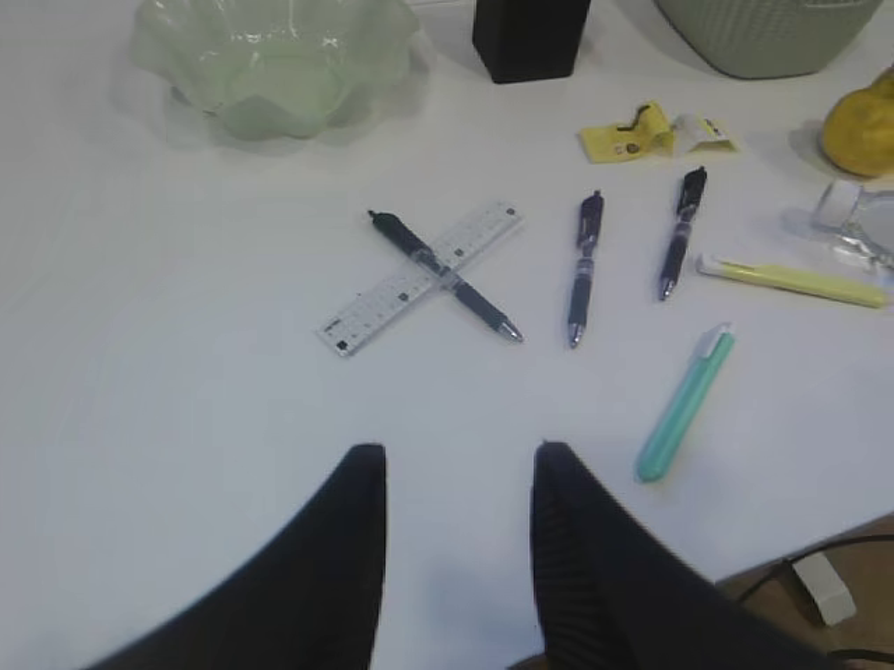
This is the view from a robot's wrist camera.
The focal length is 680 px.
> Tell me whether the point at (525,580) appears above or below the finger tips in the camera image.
The point at (525,580) appears below the finger tips in the camera image.
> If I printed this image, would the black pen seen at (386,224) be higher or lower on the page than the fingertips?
The black pen seen at (386,224) is higher in the image.
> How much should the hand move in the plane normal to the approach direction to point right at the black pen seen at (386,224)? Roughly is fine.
Go 5 cm to the left and 4 cm down.
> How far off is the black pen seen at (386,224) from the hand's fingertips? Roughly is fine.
Something like 37 cm.
